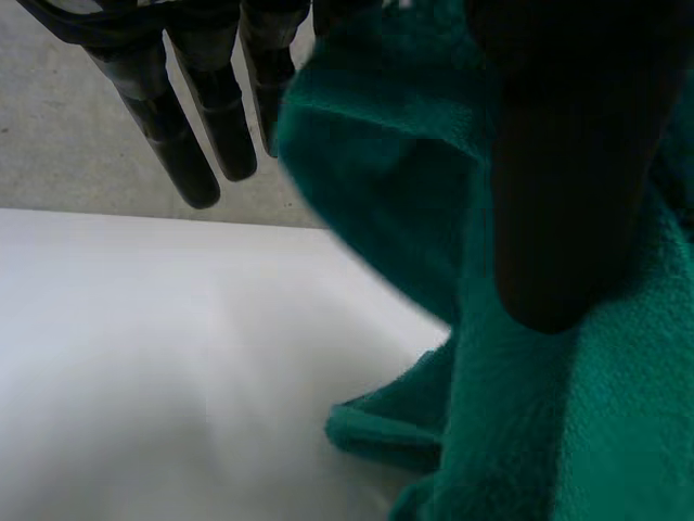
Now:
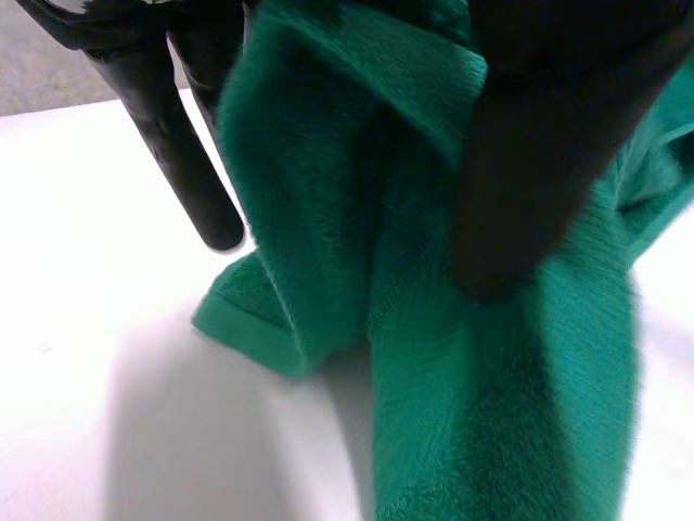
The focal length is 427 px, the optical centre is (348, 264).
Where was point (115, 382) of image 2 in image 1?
out of view
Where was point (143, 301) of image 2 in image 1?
out of view
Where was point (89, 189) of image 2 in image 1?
out of view
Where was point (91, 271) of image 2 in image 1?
out of view
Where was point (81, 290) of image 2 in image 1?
out of view
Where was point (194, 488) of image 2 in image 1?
out of view
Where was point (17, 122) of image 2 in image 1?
out of view
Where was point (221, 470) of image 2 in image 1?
out of view
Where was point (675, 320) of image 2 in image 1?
out of view
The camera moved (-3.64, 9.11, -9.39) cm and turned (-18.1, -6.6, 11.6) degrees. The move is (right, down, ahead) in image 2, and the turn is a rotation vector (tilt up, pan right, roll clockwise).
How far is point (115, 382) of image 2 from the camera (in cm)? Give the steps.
Match in image 1: out of view, so can't triangulate
Depth by eye ≈ 30.2 cm
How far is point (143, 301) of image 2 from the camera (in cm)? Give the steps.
Match in image 1: out of view, so can't triangulate
Depth by eye ≈ 35.7 cm
